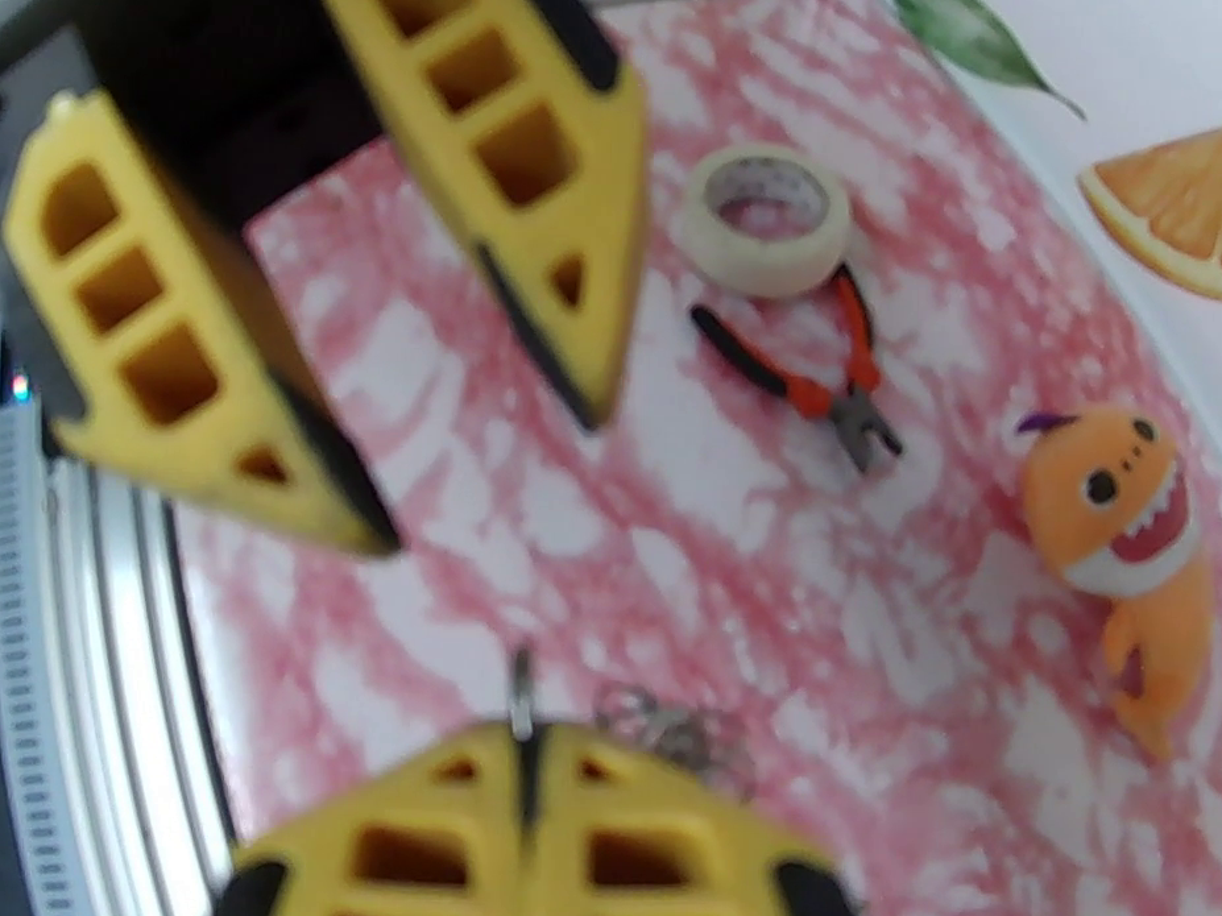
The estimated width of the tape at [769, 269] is 4 inches.
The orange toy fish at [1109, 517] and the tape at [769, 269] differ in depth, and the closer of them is the orange toy fish.
